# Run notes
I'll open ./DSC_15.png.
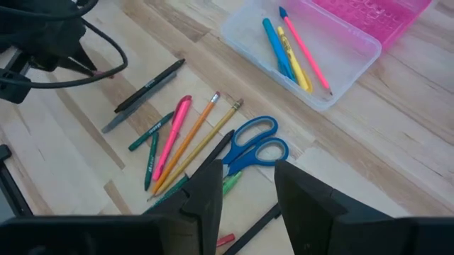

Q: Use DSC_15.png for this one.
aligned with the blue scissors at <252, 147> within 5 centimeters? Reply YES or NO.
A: NO.
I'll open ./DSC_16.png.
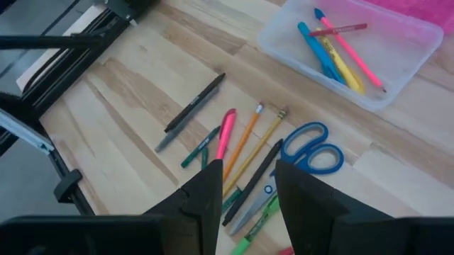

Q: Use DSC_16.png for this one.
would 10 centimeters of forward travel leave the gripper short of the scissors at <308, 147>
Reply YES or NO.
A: YES.
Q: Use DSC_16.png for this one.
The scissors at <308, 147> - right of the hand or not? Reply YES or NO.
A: YES.
